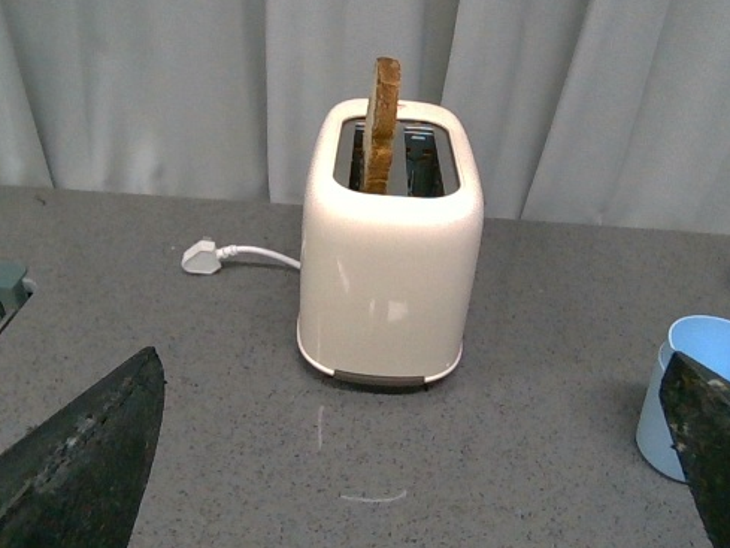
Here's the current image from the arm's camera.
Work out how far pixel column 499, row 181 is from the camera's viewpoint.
Approximately 0.703 metres.
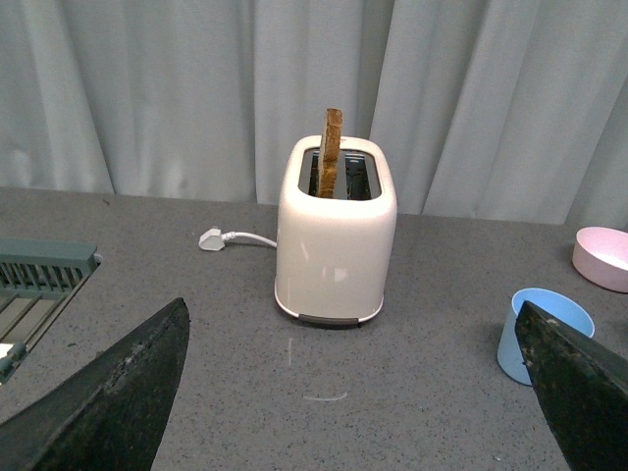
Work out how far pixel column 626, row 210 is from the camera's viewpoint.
Approximately 0.706 metres.
